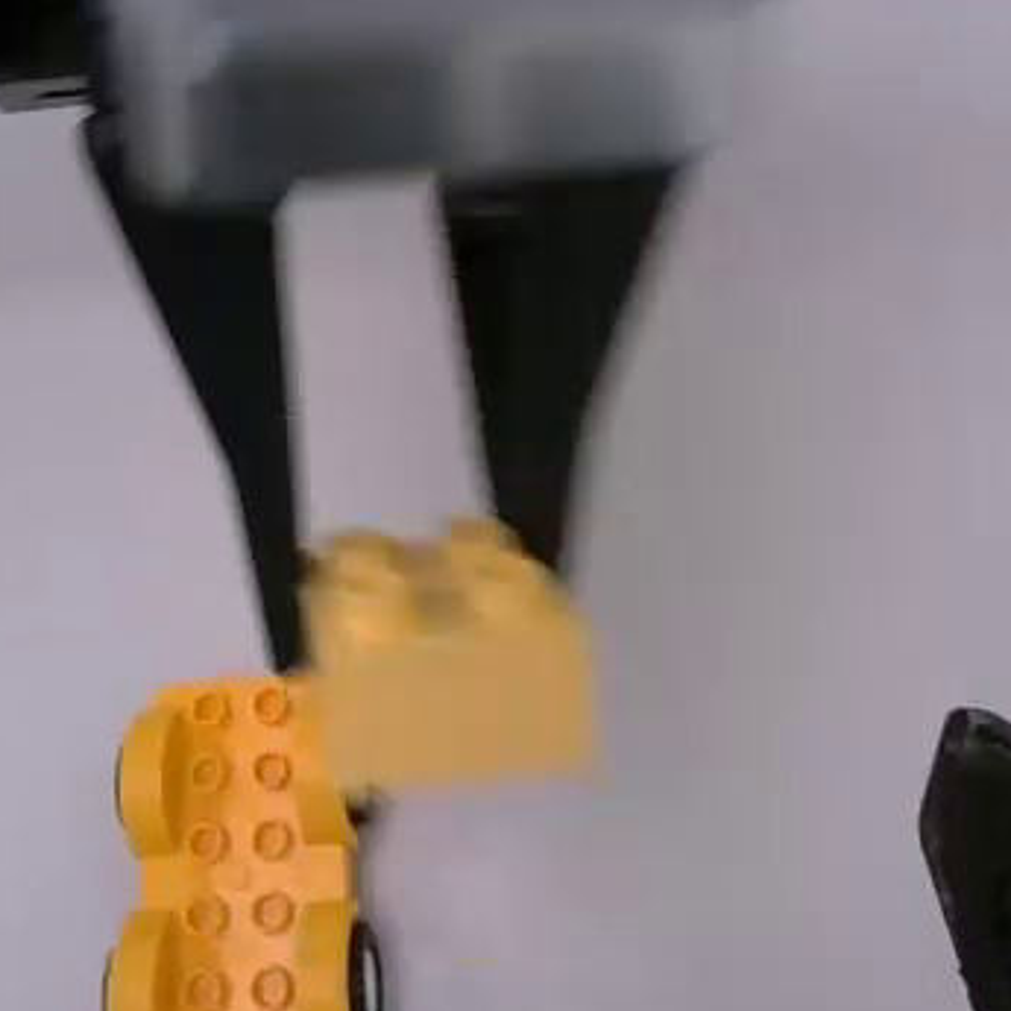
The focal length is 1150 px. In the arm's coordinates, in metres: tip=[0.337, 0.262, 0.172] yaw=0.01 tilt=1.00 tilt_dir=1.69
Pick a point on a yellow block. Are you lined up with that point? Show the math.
Yellow block: pixel (452, 649)
Where the gripper would land if lowered straight down: (524, 955)
Error right in the picture ≈ 0.004 m
Error up in the picture ≈ 0.022 m
Picture right, in the arm's axes = (cos(yaw), sin(yaw)) = (cos(0.01), sin(0.01)) = (1.000, 0.010)
Picture up, in the arm's axes = (-sin(yaw), cos(yaw)) = (-0.010, 1.000)
Move = error right * picture right + error up * picture up = 0.004 * (1.000, 0.010) + 0.022 * (-0.010, 1.000) = (0.004, 0.022) m
New position = tip + move = (0.337, 0.262) + (0.004, 0.022) = (0.341, 0.284) m
Distance to move = sqrt(0.004^2 + 0.022^2) = 0.022 m
Lined up (within 0.02 m)? 0.022 >= 0.02, so no
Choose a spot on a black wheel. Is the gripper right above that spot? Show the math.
Black wheel: pixel (367, 962)
Where the gripper would land if lowered straight down: (524, 955)
Error right in the picture ≈ -0.035 m
Error up in the picture ≈ -0.002 m
Picture right, in the arm's axes = (cos(yaw), sin(yaw)) = (cos(0.01), sin(0.01)) = (1.000, 0.010)
Picture up, in the arm's axes = (-sin(yaw), cos(yaw)) = (-0.010, 1.000)
Move = error right * picture right + error up * picture up = -0.035 * (1.000, 0.010) + (-0.002) * (-0.010, 1.000) = (-0.035, -0.002) m
New position = tip + move = (0.337, 0.262) + (-0.035, -0.002) = (0.302, 0.260) m
Distance to move = sqrt((-0.035)^2 + (-0.002)^2) = 0.035 m
Lined up (within 0.02 m)? 0.035 >= 0.02, so no
